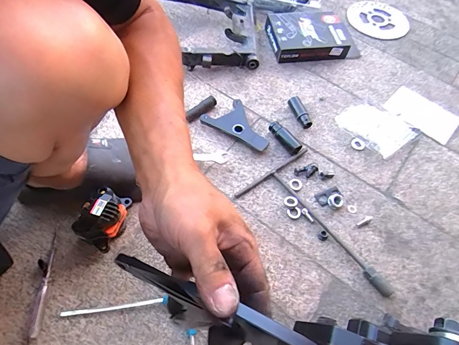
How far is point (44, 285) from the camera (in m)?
0.473
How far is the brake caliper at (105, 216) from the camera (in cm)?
50.6
